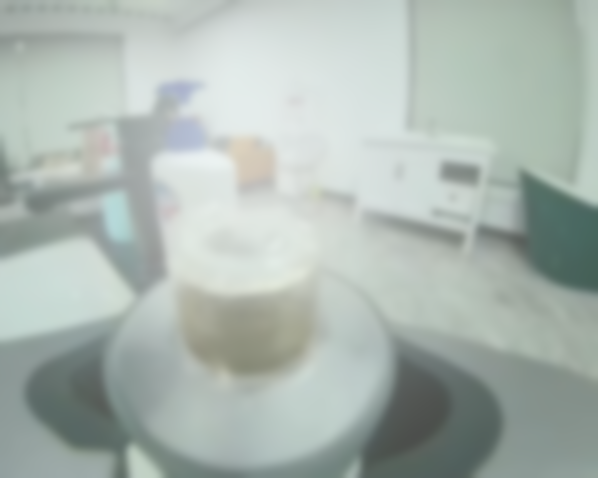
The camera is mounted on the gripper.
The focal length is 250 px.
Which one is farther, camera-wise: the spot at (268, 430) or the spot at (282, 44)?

the spot at (282, 44)

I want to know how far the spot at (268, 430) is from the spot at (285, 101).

roughly 3.01 m

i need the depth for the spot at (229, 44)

roughly 3.00 m

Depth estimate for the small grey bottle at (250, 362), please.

roughly 0.06 m

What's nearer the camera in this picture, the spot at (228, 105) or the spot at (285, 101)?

the spot at (285, 101)

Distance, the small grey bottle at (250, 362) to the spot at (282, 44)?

roughly 3.50 m

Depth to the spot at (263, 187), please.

roughly 3.28 m

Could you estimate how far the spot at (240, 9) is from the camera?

roughly 2.67 m

